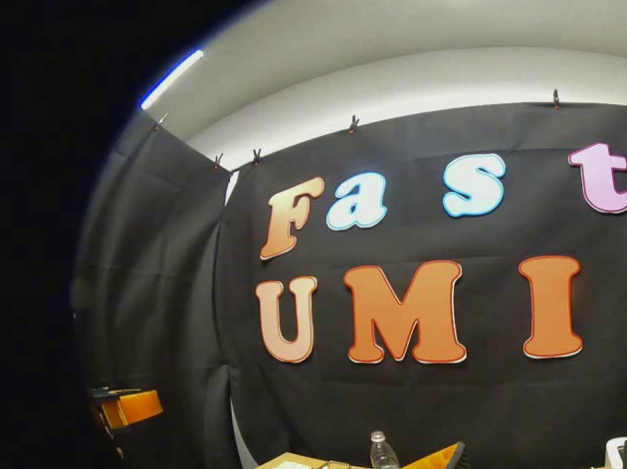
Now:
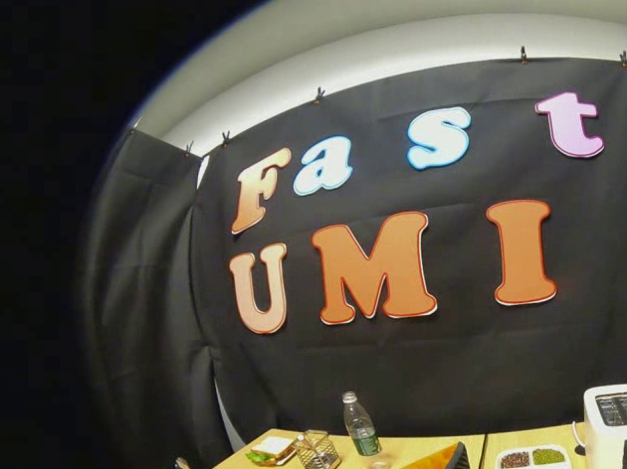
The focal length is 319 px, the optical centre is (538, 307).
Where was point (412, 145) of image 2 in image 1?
[447, 191]
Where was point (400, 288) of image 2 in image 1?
[431, 335]
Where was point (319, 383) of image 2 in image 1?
[346, 418]
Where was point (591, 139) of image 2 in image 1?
[621, 194]
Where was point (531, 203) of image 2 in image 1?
[562, 259]
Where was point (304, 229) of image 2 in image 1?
[335, 265]
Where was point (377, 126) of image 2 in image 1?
[412, 166]
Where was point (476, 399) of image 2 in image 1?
[498, 444]
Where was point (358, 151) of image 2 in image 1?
[393, 191]
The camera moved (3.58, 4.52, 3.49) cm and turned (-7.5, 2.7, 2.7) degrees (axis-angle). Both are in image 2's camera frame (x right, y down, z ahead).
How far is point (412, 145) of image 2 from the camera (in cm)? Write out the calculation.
In image 1: (447, 191)
Lens distortion: too large to triangulate
Estimated depth ≈ 75.7 cm
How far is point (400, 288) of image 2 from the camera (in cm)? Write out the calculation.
In image 1: (431, 335)
Lens distortion: too large to triangulate
Estimated depth ≈ 76.8 cm
